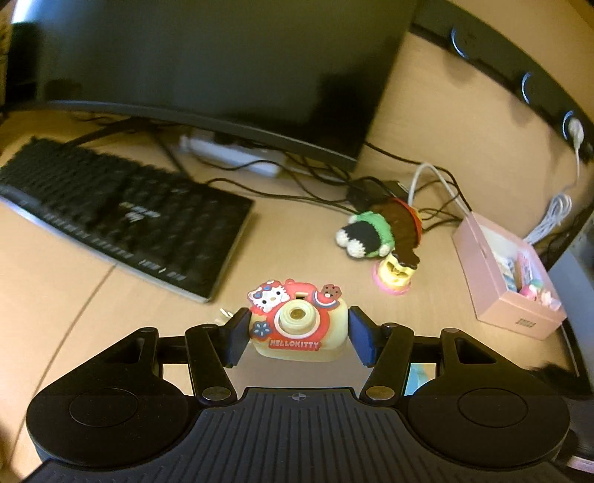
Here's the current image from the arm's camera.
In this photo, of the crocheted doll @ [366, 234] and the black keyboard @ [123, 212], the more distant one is the crocheted doll.
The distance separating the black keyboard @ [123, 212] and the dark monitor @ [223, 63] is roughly 20.9cm.
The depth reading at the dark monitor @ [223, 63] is 27.5cm.
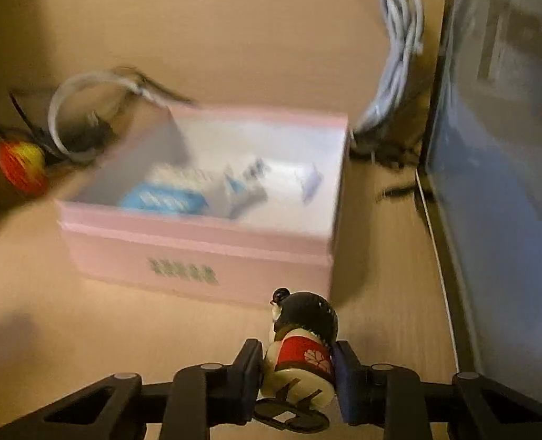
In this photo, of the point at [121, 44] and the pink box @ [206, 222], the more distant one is the point at [121, 44].
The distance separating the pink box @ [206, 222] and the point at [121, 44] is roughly 32.2cm.
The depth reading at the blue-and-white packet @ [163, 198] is 29.6cm.
